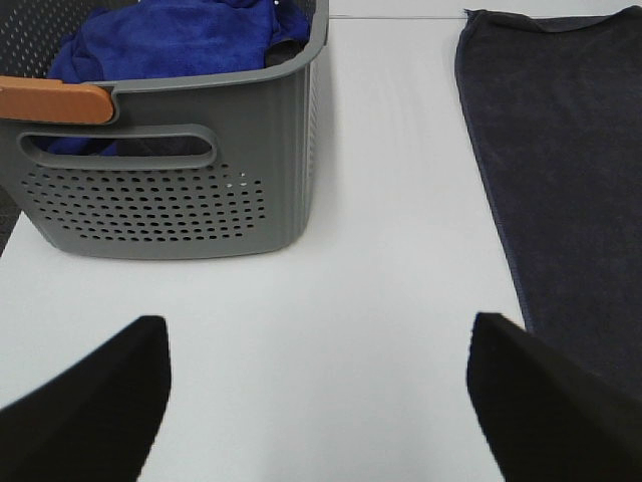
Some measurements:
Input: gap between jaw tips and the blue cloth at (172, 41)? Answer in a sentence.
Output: I estimate 16.3 inches.
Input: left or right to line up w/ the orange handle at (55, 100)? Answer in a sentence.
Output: I'd say left.
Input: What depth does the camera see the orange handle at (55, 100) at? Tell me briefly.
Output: About 10.9 inches from the camera.
